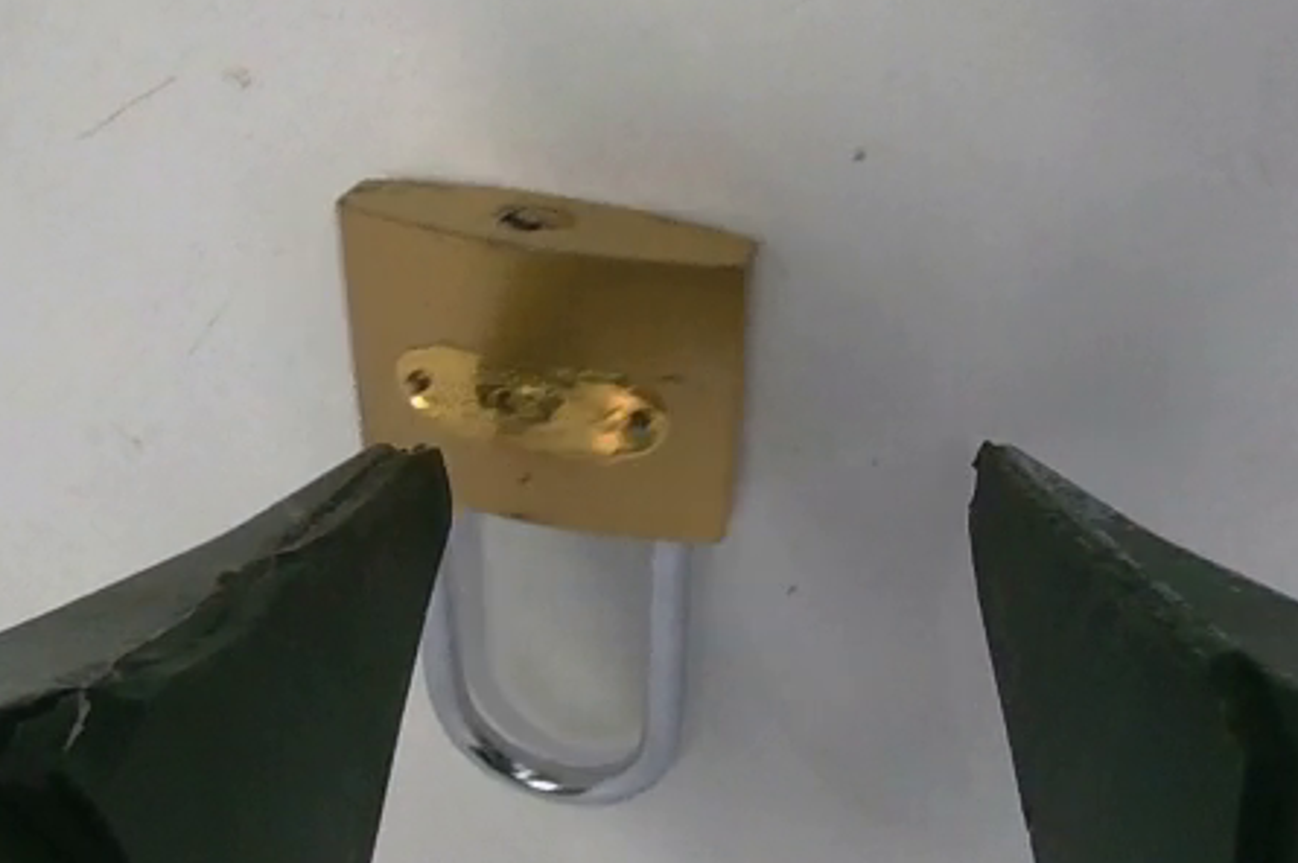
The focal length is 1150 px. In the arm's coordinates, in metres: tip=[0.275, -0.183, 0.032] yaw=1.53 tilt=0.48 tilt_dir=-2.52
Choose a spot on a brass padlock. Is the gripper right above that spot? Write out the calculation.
Brass padlock: pixel (552, 339)
Going straight down, the gripper lands at: (711, 454)
Gap right in the picture: about -0.022 m
Gap up in the picture: about 0.014 m
Picture right, in the arm's axes = (cos(yaw), sin(yaw)) = (cos(1.53), sin(1.53)) = (0.041, 0.999)
Picture up, in the arm's axes = (-sin(yaw), cos(yaw)) = (-0.999, 0.041)
Move = gap right * picture right + gap up * picture up = -0.022 * (0.041, 0.999) + 0.014 * (-0.999, 0.041) = (-0.015, -0.021) m
Target = tip + move = (0.275, -0.183) + (-0.015, -0.021) = (0.260, -0.204) m
Length of the move = sqrt((-0.015)^2 + (-0.021)^2) = 0.026 m
Lined up (within 0.02 m)? 0.026 >= 0.02, so no
